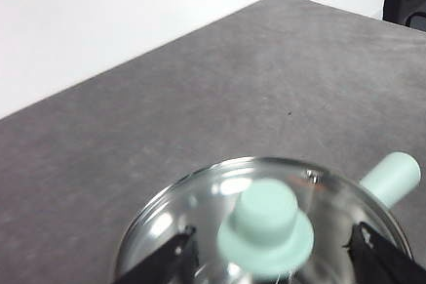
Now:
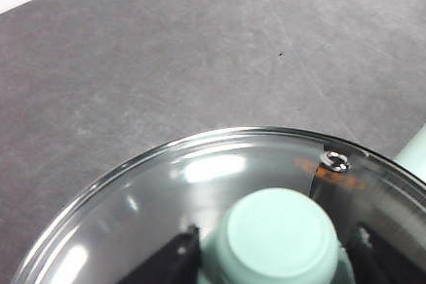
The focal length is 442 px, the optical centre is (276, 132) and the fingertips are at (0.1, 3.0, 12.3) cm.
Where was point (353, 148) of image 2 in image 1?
[322, 168]
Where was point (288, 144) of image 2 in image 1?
[281, 168]
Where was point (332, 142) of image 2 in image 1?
[310, 166]
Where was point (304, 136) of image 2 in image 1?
[292, 162]
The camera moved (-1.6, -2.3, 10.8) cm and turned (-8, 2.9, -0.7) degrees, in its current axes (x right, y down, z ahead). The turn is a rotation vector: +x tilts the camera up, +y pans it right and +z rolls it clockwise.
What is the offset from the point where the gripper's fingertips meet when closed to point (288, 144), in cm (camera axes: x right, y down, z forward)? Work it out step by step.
Same point in image 1: (281, 168)
Lens distortion: small
With the camera's turn undone = (281, 168) rotated by (8, -2.9, 0.7) degrees = (259, 106)
Parallax in y = 106 - 144 = -38 px
Pixels from centre = 106 - 132 = -26 px
Depth = (focal length × move down - pixels from centre × move ahead) / parallax = (442 × (-2.3) - (-26) × 10.8) / (-38) = (-1016.6 - (-280.8)) / (-38) = -735.8 / (-38) = 19.4 cm
Right of the camera = (x - centre x) × depth / focal length = (288 - 276) × 19.4 / 442 = 0.5 cm
Down from the camera = (y - centre y) × depth / focal length = (144 - 132) × 19.4 / 442 = 0.5 cm
Offset = (right, down, depth) - fingertips = (0.5, 0.5, 19.4) - (0.1, 3.0, 12.3) = (0.4, -2.5, 7.1) cm
Between the fingers? no
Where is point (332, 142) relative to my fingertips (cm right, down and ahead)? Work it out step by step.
Same point in image 1: (310, 166)
Lens distortion: small
With the camera's turn undone = (310, 166) rotated by (8, -2.9, 0.7) degrees = (287, 104)
Parallax in x = 287 - 332 = -45 px
Pixels from centre = 287 - 276 = 11 px
Depth = (focal length × move right - pixels from centre × move ahead) / parallax = (442 × (-1.6) - 11 × 10.8) / (-45) = (-707.2 - 118.8) / (-45) = -826 / (-45) = 18.4 cm
Right of the camera = (x - centre x) × depth / focal length = (332 - 276) × 18.4 / 442 = 2.3 cm
Down from the camera = (y - centre y) × depth / focal length = (142 - 132) × 18.4 / 442 = 0.4 cm
Offset = (right, down, depth) - fingertips = (2.3, 0.4, 18.4) - (0.1, 3.0, 12.3) = (2.2, -2.6, 6.1) cm
Between the fingers? no
